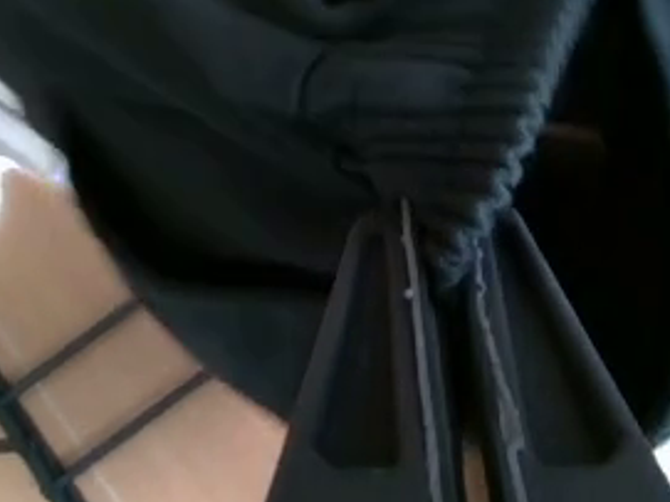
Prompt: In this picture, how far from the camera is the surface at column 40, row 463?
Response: Approximately 129 centimetres

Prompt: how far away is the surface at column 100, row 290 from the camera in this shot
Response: Approximately 137 centimetres

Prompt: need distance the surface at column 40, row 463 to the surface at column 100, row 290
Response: Approximately 29 centimetres

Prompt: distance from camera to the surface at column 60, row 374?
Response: Approximately 135 centimetres

